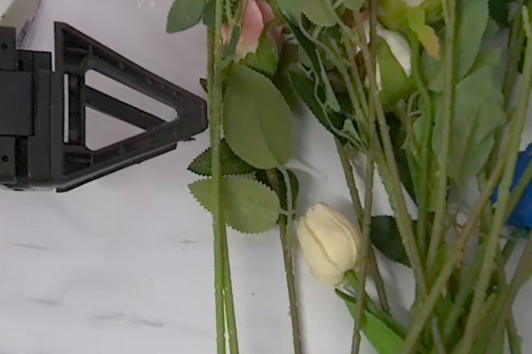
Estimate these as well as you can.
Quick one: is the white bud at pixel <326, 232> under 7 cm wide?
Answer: yes
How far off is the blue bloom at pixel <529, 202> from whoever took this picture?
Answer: 27.9 cm
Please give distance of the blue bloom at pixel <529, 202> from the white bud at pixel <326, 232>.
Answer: 10.5 cm
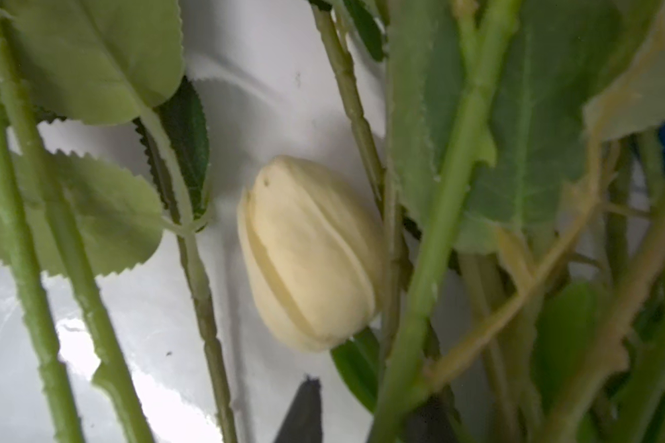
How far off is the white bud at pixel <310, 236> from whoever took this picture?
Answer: 9.5 cm
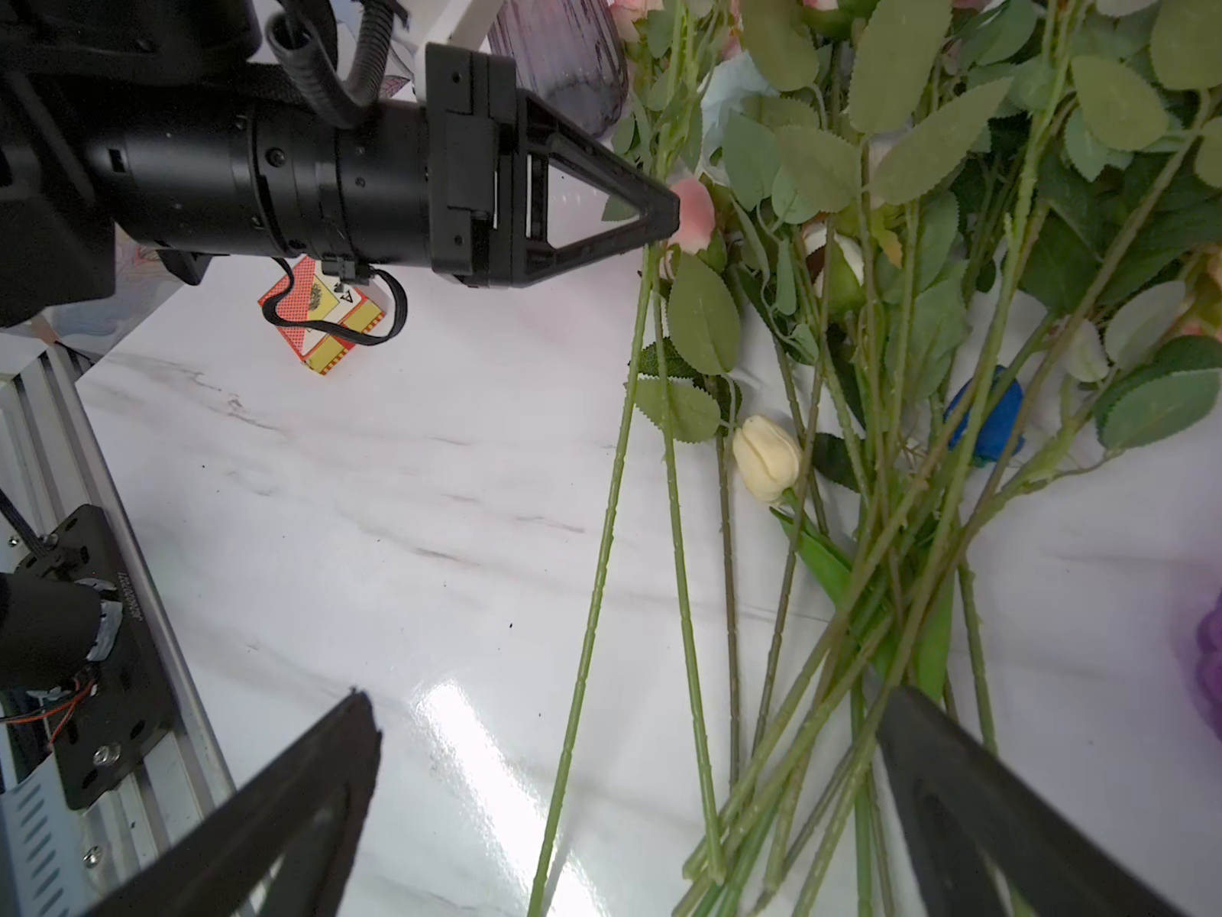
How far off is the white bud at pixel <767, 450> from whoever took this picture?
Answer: 26.2 cm
